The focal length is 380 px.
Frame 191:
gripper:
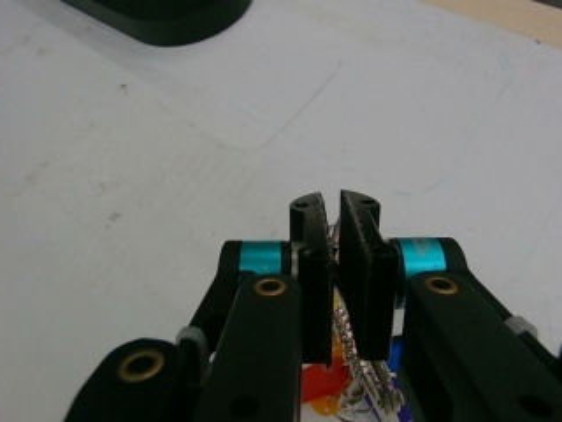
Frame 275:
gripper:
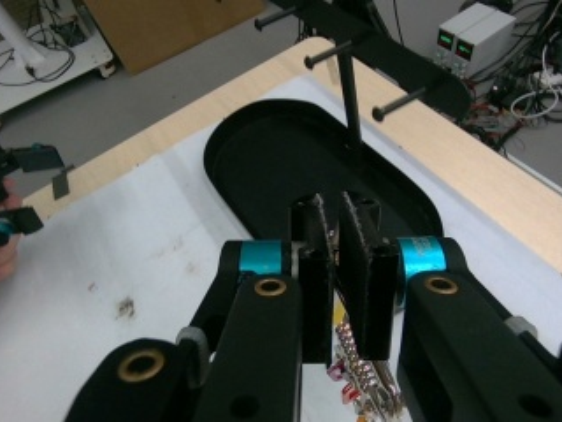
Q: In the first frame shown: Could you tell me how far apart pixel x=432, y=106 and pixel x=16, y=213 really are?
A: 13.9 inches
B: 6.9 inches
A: A
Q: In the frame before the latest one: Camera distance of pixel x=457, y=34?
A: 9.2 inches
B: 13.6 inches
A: B
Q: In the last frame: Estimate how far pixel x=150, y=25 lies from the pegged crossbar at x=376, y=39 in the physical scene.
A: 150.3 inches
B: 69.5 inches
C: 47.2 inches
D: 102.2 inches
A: B
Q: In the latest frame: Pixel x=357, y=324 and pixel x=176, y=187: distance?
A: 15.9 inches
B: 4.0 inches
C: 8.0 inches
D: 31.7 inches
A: A
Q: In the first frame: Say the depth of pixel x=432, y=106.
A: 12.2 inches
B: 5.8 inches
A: A
